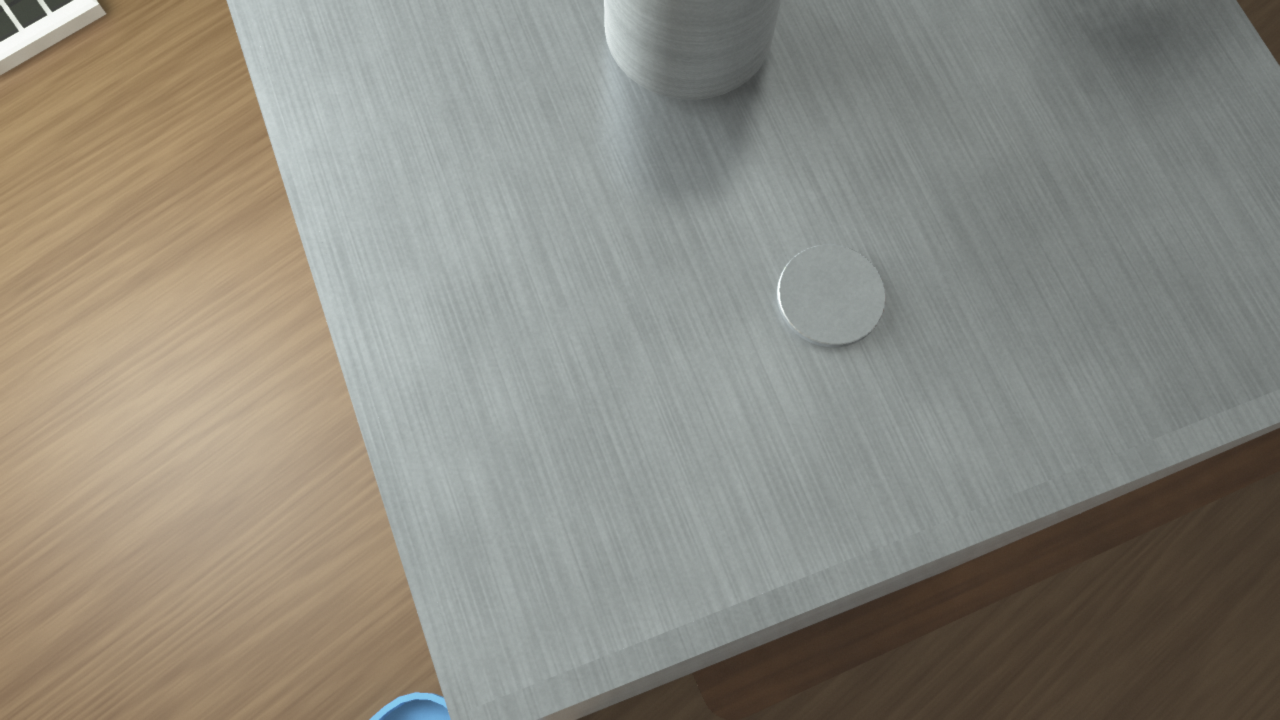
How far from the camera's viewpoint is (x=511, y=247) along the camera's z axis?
0.22 metres

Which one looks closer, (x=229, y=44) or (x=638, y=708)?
(x=638, y=708)

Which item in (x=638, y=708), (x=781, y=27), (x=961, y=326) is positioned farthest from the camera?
(x=638, y=708)

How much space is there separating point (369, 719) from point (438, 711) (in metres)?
0.03

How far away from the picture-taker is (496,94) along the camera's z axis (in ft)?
0.76

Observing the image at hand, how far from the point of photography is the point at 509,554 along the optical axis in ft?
0.66

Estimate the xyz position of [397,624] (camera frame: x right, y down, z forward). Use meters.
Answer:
(-0.126, 0.137, 0.549)

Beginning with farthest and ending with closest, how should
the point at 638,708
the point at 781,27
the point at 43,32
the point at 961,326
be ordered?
1. the point at 43,32
2. the point at 638,708
3. the point at 781,27
4. the point at 961,326

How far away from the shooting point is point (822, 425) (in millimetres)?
210

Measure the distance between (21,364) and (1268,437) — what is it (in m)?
0.69

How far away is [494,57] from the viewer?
0.773 ft

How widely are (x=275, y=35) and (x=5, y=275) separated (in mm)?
466

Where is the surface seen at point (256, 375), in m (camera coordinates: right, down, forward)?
(-0.214, 0.009, 0.590)

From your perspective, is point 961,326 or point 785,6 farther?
point 785,6

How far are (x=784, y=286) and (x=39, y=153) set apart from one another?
57.7cm

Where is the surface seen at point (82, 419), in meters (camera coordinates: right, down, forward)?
(-0.305, 0.033, 0.581)

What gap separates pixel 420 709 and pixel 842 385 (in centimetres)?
39.3

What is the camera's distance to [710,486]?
8.12 inches

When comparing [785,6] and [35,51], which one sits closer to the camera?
[785,6]

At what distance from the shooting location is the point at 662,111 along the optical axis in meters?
0.23

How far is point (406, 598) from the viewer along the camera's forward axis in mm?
554

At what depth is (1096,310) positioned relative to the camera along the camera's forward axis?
21.9 centimetres

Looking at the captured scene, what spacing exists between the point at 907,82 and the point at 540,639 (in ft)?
0.47
